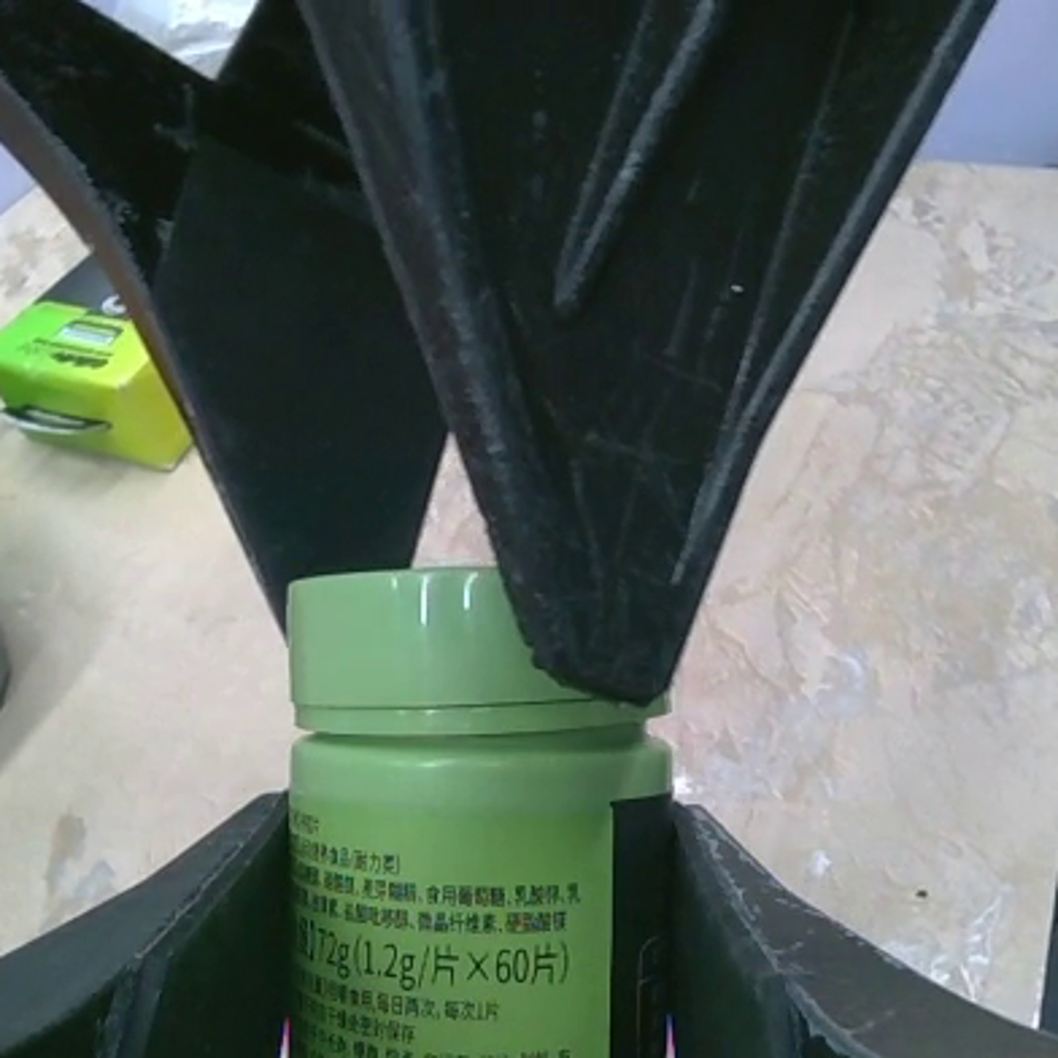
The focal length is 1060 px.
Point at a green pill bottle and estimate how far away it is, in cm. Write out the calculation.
Pixel: (479, 808)
Edges: (296, 932), (666, 933)
Size in pixels = √((666 - 296)² + (933 - 932)²) = 370 px
True size ≈ 4.3 cm
Distance = focal length × true size / size in pixels = 1060 × 4.3 / 370 = 12.3 cm
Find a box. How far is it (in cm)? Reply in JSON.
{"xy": [71, 371], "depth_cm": 48.8}
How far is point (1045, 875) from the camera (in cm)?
33.2
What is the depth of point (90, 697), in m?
0.428
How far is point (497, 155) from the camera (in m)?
0.083
